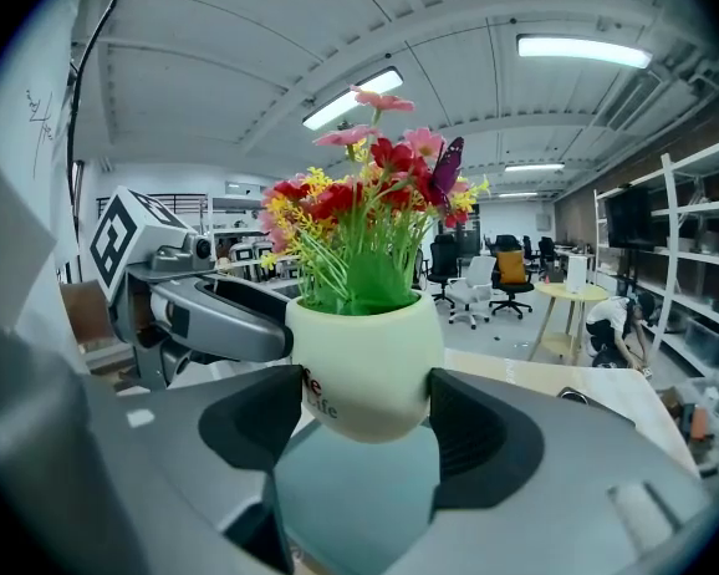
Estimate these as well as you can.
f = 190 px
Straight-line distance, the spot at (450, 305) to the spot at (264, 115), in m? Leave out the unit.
3.90
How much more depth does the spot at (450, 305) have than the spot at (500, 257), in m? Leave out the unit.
0.57
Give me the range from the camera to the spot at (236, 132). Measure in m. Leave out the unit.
1.97
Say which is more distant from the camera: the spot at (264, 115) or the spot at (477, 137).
spot at (477, 137)
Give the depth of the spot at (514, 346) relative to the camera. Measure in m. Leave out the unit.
1.58
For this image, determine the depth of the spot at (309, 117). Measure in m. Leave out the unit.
1.58
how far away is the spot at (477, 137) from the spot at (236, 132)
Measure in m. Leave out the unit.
3.93
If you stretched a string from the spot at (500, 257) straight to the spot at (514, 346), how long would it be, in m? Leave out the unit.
1.41
